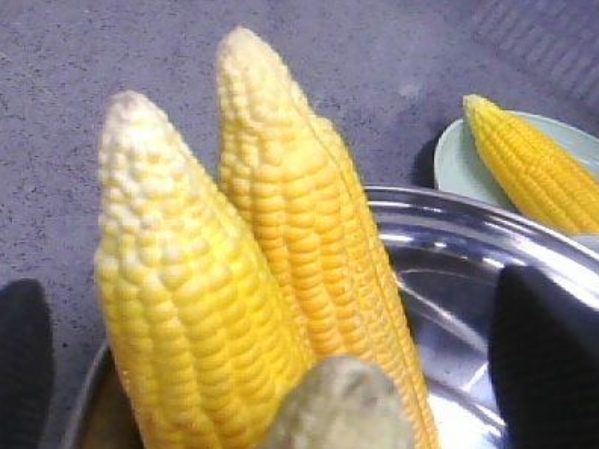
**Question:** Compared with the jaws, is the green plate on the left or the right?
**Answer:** right

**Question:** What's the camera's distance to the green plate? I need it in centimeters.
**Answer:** 51.5

